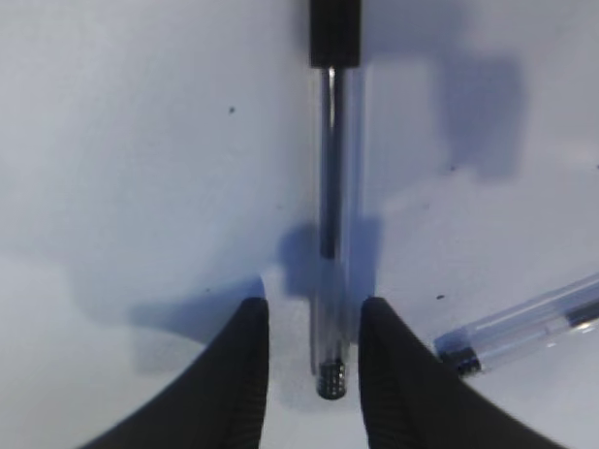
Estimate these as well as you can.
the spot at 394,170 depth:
4.4 inches
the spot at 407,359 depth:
3.5 inches
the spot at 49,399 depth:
4.8 inches
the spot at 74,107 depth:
3.8 inches
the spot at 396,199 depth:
4.5 inches
